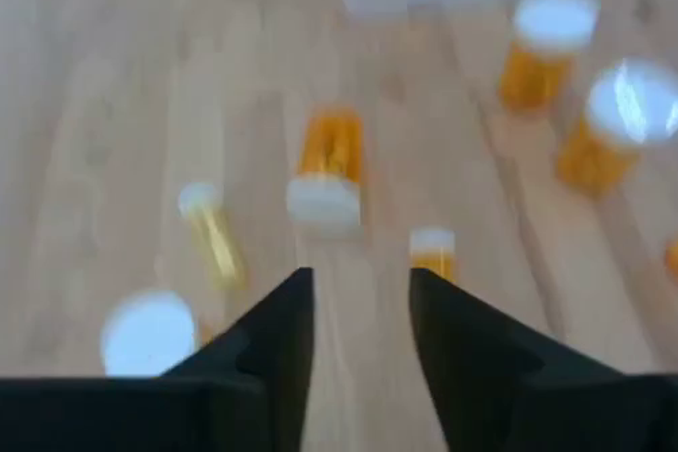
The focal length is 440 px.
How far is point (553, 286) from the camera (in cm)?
25.1
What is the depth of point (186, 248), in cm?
29.2
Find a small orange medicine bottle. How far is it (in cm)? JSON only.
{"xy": [325, 186], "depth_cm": 24.9}
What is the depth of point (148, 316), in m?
0.205
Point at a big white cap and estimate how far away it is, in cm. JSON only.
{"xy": [639, 96], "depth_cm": 22.4}
